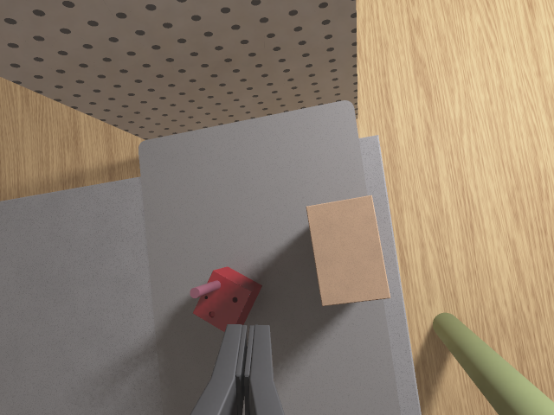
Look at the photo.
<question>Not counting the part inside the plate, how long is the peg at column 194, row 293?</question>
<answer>7.0 centimetres.</answer>
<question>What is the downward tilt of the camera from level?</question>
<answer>77 deg.</answer>
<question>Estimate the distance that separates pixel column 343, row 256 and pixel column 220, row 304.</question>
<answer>21.9 centimetres.</answer>
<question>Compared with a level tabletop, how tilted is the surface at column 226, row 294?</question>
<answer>0 deg.</answer>
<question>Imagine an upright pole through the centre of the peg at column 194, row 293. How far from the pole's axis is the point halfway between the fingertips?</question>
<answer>15.4 centimetres.</answer>
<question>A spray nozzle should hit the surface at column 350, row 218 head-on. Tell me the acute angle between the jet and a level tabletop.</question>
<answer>90 deg.</answer>
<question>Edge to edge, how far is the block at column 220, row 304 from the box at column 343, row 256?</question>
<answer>10.5 centimetres.</answer>
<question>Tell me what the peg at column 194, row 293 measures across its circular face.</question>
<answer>1.3 centimetres.</answer>
